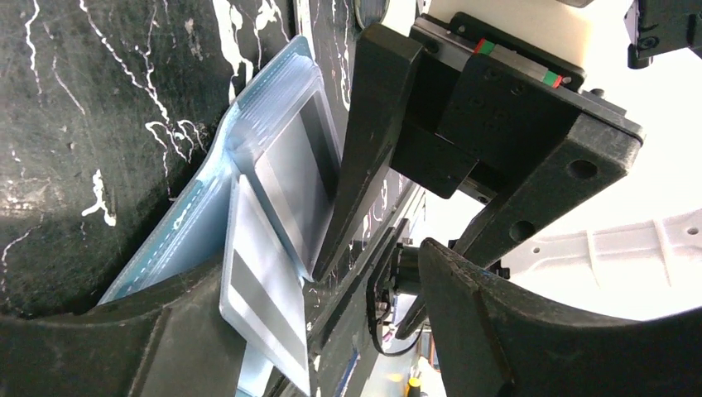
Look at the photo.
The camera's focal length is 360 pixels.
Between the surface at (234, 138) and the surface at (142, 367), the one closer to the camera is the surface at (142, 367).
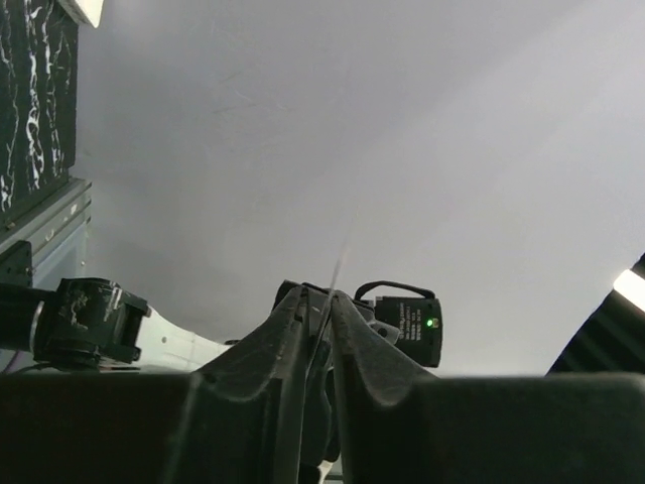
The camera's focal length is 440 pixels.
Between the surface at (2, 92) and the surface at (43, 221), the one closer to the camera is the surface at (2, 92).
